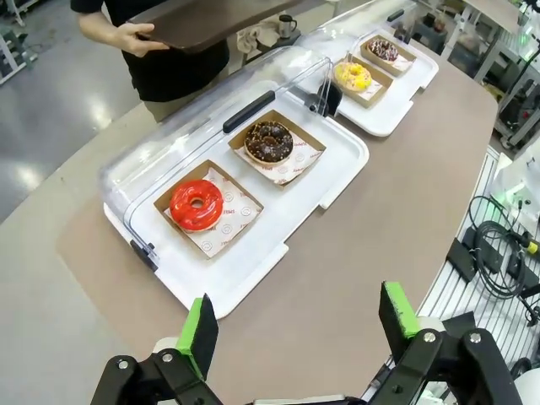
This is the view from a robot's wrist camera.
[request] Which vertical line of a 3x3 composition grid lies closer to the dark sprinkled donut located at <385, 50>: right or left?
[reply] right
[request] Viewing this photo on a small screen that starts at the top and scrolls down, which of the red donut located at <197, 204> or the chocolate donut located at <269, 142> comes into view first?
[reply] the chocolate donut
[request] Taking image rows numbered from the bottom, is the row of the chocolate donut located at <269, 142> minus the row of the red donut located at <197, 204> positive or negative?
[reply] positive
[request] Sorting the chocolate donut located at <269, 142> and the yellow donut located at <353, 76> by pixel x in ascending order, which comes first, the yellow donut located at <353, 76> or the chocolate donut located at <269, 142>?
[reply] the chocolate donut
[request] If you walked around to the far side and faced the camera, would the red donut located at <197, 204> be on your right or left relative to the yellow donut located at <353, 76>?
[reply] right
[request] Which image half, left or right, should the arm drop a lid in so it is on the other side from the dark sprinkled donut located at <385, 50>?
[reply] left
